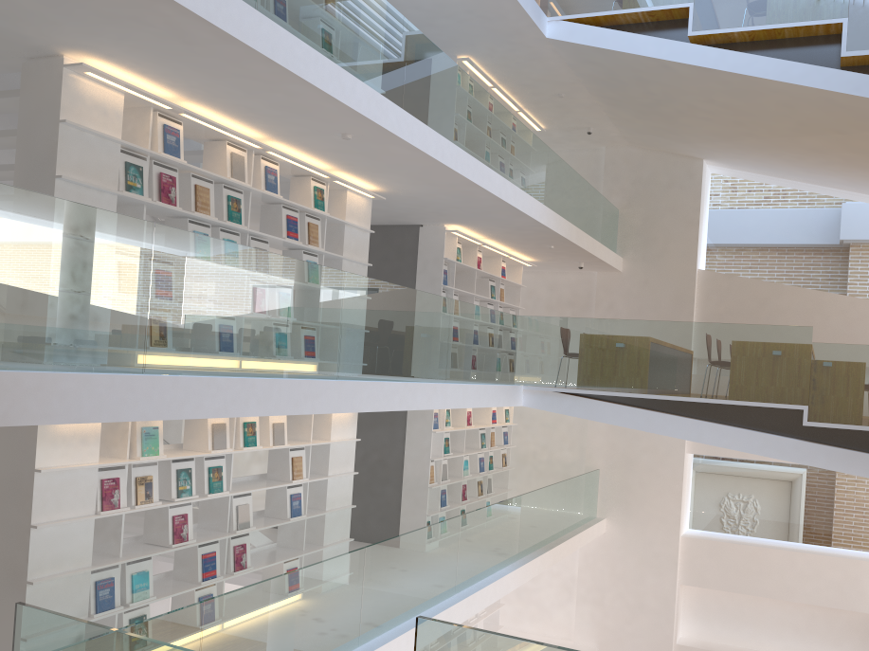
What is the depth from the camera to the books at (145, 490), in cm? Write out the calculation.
Opposite edges: (144, 475), (144, 504)
Actual span parallel to the image plane ≈ 19.7 cm
Apparent span = 504 − 475 = 29 px
Focal length ≈ 840 px
Depth = focal length × actual span ÷ apparent span = 840 × 19.7 ÷ 29 = 570.6 cm
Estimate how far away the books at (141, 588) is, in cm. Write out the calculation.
Opposite edges: (140, 571), (140, 601)
Actual span parallel to the image plane ≈ 20.7 cm
Apparent span = 601 − 571 = 30 px
Depth = focal length × actual span ÷ apparent span = 840 × 20.7 ÷ 30 = 579.6 cm
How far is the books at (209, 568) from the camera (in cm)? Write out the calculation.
Opposite edges: (208, 552), (209, 579)
Actual span parallel to the image plane ≈ 20.9 cm
Apparent span = √((209 − 208)² + (579 − 552)²) = 27 px
Depth = focal length × actual span ÷ apparent span = 840 × 20.9 ÷ 27 = 650.2 cm
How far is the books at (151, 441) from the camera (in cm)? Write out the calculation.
Opposite edges: (150, 426), (150, 456)
Actual span parallel to the image plane ≈ 21.1 cm
Apparent span = 456 − 426 = 30 px
Depth = focal length × actual span ÷ apparent span = 840 × 21.1 ÷ 30 = 590.8 cm
